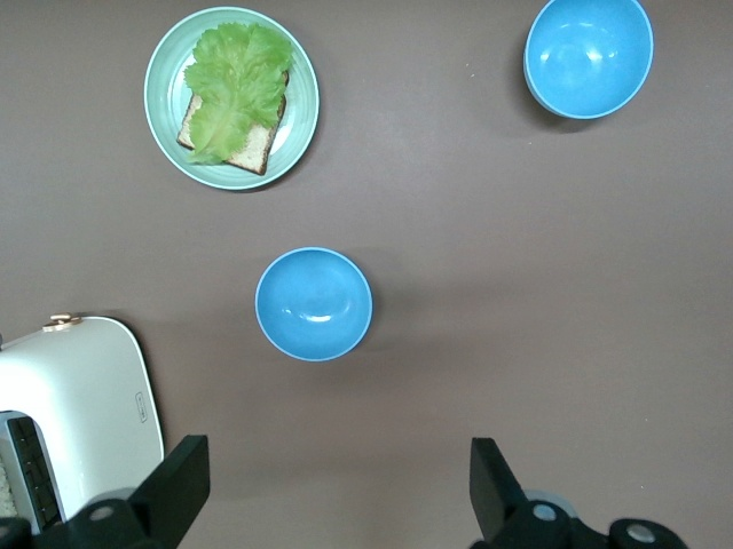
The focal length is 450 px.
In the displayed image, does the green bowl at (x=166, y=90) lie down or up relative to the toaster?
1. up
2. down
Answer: 1.
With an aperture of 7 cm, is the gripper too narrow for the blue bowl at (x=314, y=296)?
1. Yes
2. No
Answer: 1.
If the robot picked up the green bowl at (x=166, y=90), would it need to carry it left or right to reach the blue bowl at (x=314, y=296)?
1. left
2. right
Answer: 2.
